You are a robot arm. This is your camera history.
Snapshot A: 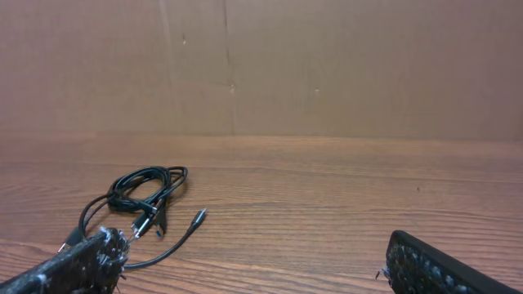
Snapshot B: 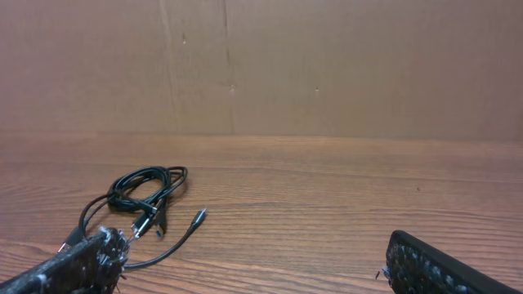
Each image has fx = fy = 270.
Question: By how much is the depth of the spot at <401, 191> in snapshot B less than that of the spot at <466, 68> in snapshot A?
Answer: 103 mm

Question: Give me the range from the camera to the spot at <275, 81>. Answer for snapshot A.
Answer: ~592 mm

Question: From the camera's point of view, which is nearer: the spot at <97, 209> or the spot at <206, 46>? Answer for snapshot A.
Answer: The spot at <97, 209>

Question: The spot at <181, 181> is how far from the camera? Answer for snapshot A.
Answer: ~435 mm

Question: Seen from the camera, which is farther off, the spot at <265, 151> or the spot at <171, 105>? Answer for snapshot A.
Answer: The spot at <171, 105>

